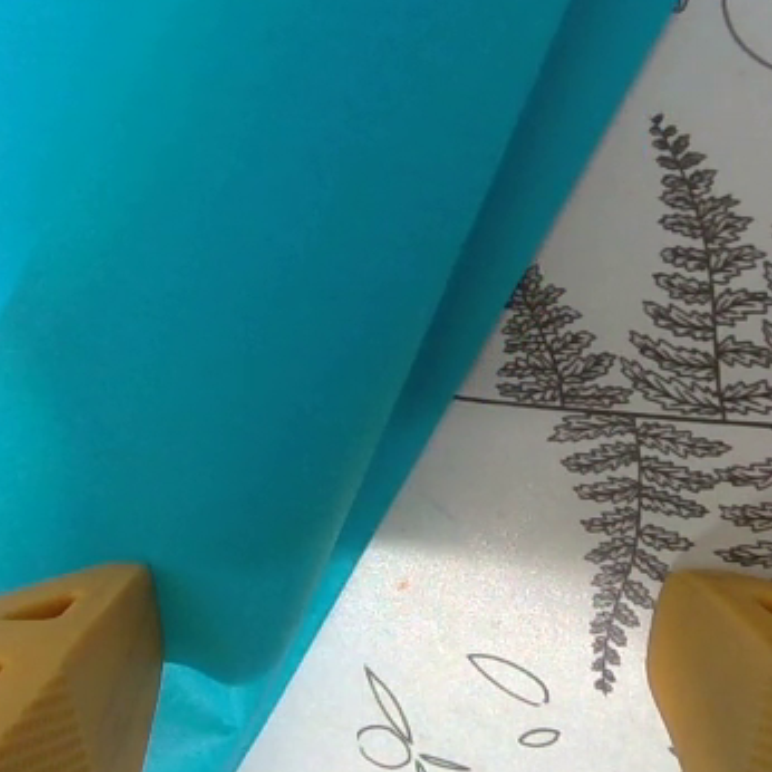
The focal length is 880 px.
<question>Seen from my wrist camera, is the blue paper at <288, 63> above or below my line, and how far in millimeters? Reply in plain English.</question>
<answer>Nudge it 55 millimetres up.</answer>
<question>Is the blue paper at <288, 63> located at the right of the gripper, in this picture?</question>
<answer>No</answer>
